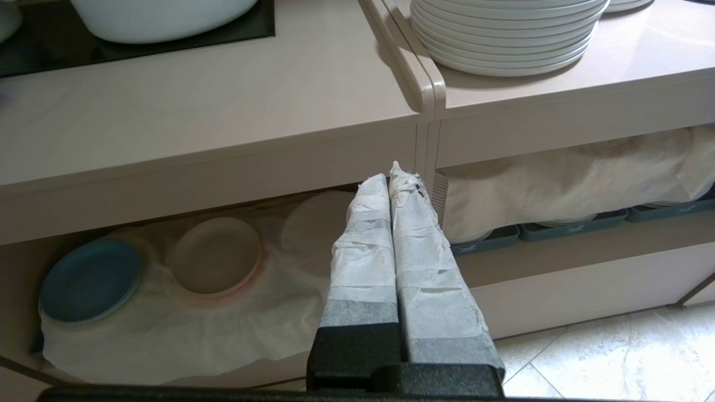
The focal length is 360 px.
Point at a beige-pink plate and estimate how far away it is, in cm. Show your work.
Position in the image: (215, 256)
Edge pixels: (178, 283), (254, 229)
Apparent size = sqrt((254 - 178)**2 + (283 - 229)**2) = 93 px
Real size ~ 19.2 cm
Depth = focal length * real size / apparent size = 360 * 19.2 / 93 = 74.3 cm
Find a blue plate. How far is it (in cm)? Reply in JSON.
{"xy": [89, 280], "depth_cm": 78.0}
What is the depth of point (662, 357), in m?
1.029
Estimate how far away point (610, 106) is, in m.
0.454
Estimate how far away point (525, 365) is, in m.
1.034
